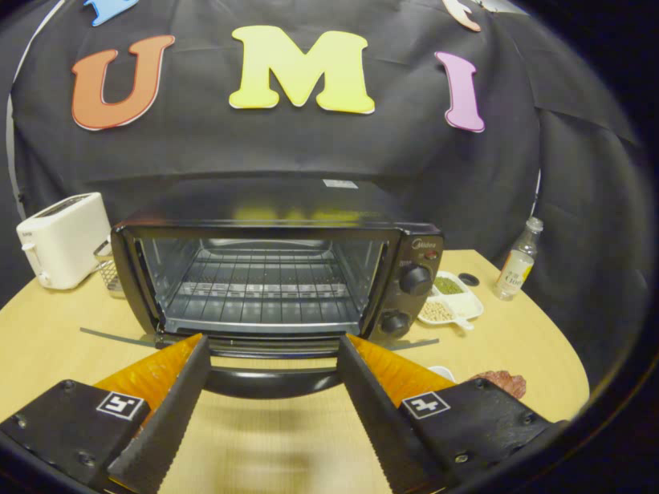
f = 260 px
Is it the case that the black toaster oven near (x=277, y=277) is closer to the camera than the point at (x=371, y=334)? No
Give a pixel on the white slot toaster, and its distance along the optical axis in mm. (x=64, y=239), 273 mm
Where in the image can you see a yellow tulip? I can't spot any yellow tulip.
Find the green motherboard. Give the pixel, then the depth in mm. I can't see the green motherboard here.
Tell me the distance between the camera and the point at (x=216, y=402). About 217 mm
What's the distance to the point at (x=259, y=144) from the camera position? About 537 mm
